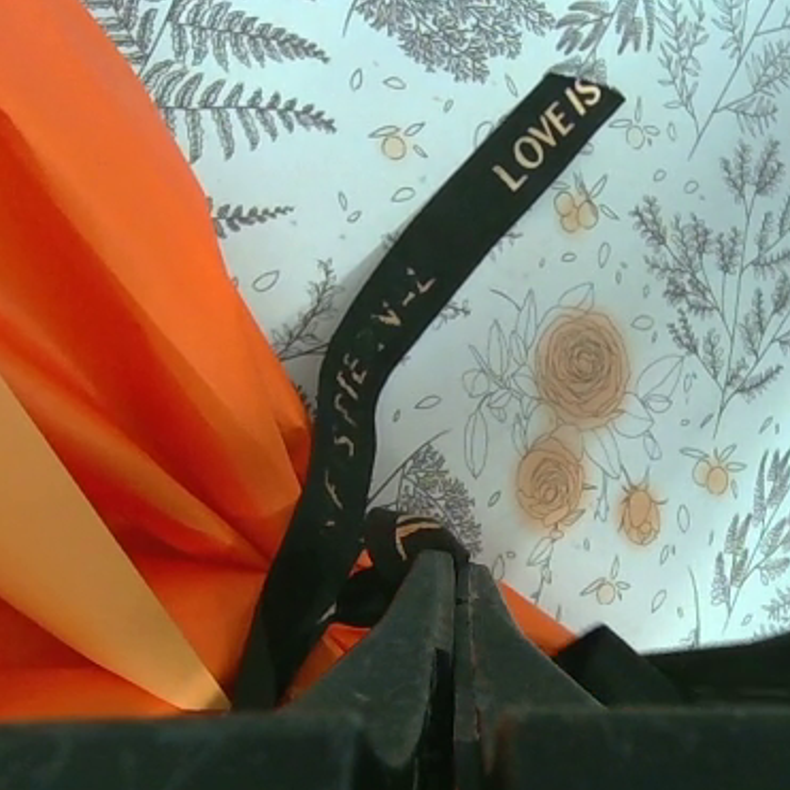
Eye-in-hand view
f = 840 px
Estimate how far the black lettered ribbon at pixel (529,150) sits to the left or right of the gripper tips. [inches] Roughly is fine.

The lateral shift required before the jaws line up with the black lettered ribbon at pixel (529,150) is 1 in to the right.

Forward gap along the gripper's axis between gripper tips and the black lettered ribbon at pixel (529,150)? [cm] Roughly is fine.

The black lettered ribbon at pixel (529,150) lies ahead of the gripper tips, along the gripper axis, by 17 cm.

